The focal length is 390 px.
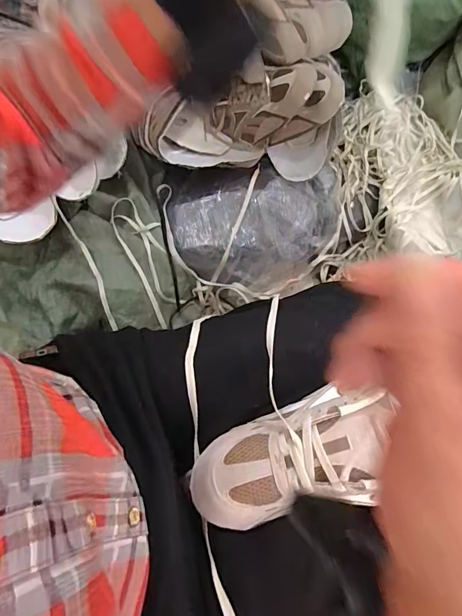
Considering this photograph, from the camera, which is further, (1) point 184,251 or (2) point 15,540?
(1) point 184,251

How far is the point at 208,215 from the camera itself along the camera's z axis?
719mm

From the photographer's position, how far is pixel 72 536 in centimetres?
22.4

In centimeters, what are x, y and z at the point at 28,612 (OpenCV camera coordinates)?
(-7.8, 11.6, 18.0)

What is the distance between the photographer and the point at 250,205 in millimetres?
714

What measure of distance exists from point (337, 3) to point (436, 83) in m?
0.470

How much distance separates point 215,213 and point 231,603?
1.800ft

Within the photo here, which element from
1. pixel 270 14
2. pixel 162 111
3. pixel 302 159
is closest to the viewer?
pixel 270 14

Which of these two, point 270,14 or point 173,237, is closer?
point 270,14

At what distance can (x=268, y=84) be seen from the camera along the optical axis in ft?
2.013

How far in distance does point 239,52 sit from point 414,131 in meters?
0.442

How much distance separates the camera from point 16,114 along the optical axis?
0.831ft

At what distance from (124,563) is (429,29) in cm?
110.9

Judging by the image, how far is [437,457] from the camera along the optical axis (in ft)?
0.383

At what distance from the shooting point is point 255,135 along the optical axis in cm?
69.6

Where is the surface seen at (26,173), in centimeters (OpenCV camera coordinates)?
(-14.5, -10.0, 28.1)

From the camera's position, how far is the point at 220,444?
1.348ft

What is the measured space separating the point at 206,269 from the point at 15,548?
1.932 feet

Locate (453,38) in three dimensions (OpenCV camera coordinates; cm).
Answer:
(58.6, -70.8, 88.7)

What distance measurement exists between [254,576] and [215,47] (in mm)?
689

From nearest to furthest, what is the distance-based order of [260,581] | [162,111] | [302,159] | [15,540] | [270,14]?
[15,540] → [260,581] → [270,14] → [162,111] → [302,159]

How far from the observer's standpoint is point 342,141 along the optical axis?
79.9cm
